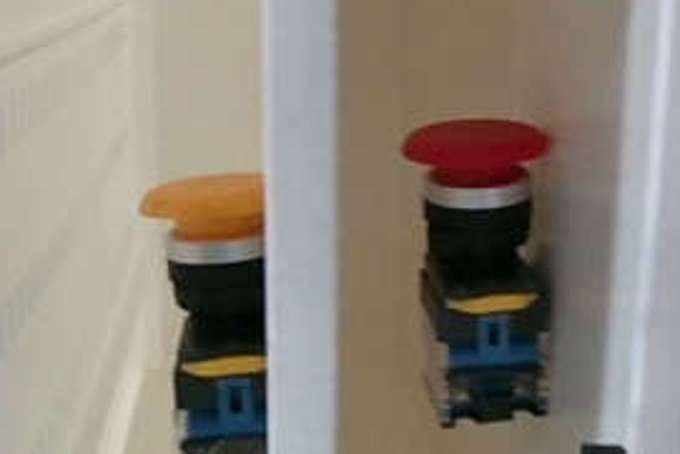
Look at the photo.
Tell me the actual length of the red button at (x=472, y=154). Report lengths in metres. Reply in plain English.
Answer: The real-world length of the red button at (x=472, y=154) comes to approximately 0.036 m.
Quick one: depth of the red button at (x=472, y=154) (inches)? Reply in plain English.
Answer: Relative to the camera, the red button at (x=472, y=154) sits at a depth of 9.9 in.
